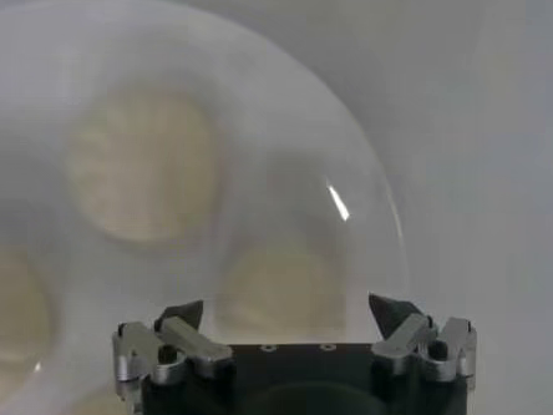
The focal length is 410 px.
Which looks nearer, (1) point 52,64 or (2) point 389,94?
(1) point 52,64

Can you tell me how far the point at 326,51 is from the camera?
0.271 metres

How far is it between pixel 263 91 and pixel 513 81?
0.211m

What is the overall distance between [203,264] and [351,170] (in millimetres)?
110

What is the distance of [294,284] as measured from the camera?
0.256m

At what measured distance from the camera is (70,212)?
215mm

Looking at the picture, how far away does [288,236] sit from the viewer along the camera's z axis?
254 mm

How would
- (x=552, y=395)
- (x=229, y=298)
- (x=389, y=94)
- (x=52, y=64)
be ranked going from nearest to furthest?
1. (x=52, y=64)
2. (x=229, y=298)
3. (x=389, y=94)
4. (x=552, y=395)

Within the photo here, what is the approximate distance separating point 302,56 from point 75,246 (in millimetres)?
177

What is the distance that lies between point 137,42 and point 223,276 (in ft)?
0.456

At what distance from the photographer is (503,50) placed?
0.321m

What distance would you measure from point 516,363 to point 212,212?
265 millimetres

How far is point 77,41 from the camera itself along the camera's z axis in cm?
21.3

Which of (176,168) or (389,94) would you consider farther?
(389,94)

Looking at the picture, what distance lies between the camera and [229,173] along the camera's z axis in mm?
243

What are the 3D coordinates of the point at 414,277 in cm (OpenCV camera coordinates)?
(9.6, 4.9, 28.6)

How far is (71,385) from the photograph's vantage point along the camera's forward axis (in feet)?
0.700

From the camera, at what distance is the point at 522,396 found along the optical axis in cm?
31.9

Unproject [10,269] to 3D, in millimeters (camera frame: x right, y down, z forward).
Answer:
(-136, 32, 206)

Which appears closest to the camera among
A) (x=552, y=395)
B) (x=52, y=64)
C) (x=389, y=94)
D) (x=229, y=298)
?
(x=52, y=64)

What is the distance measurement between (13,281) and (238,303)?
0.120 m

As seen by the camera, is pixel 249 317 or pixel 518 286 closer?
pixel 249 317

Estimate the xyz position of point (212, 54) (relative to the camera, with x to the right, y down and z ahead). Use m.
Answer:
(-0.037, -0.088, 0.236)
